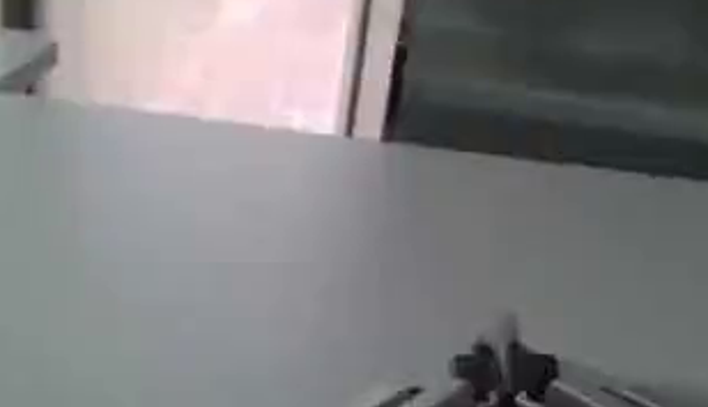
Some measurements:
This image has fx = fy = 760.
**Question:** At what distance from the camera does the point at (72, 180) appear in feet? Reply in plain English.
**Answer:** About 1.5 ft.

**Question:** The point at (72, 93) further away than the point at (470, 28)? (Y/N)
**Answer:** Y

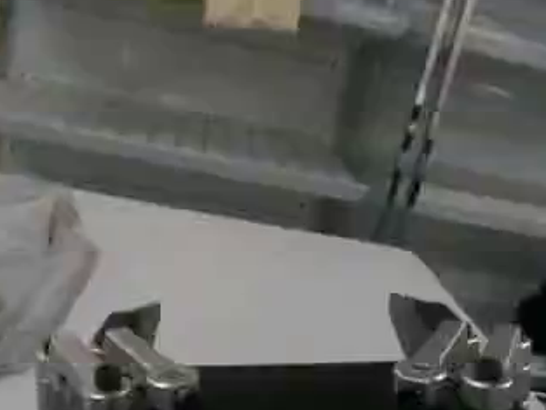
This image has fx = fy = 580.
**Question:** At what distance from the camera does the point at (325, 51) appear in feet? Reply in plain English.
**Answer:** About 5.0 ft.

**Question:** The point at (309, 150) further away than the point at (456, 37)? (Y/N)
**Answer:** Y

